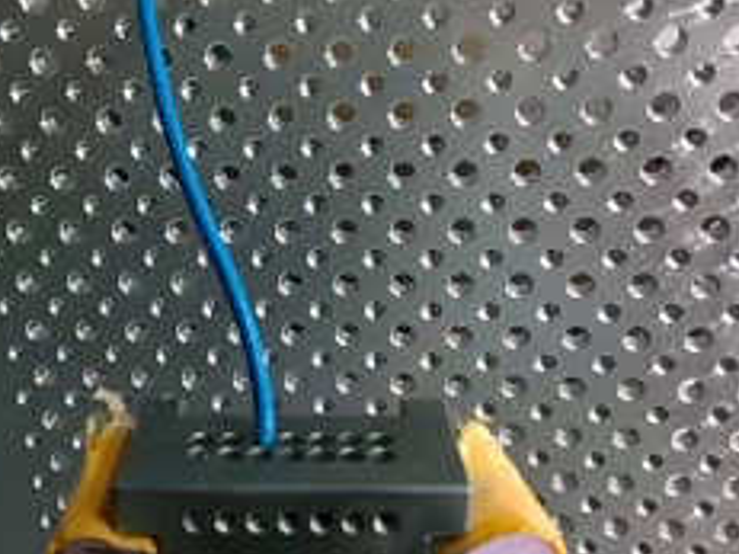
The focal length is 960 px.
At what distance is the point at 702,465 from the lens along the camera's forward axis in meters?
0.363

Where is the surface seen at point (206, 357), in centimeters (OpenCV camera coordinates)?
(-6.1, 3.0, 35.8)

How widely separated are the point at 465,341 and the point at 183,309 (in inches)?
4.08

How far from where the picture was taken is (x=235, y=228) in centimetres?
34.1

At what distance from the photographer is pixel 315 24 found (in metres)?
0.313

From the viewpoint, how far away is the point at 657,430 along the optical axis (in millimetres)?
359

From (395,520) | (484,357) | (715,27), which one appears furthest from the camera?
(484,357)

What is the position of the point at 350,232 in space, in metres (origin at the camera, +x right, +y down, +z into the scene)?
(-0.007, -0.016, 0.341)

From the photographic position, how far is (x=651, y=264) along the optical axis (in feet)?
1.096

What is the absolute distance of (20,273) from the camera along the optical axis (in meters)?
0.349

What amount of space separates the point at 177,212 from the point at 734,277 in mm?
189

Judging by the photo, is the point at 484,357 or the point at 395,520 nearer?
the point at 395,520

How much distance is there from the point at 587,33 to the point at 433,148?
0.190 ft

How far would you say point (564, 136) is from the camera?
0.323 metres

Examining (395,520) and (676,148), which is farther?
(676,148)

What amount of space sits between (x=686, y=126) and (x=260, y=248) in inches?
5.65

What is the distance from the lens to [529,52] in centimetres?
31.2

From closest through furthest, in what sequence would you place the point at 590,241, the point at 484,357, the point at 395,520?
the point at 395,520, the point at 590,241, the point at 484,357

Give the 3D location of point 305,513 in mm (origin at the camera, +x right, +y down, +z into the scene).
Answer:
(-7, 26, 106)

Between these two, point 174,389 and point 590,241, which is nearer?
point 590,241

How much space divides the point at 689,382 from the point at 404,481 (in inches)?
10.60

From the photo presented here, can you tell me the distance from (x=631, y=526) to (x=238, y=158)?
0.204m

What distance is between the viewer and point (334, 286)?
344mm
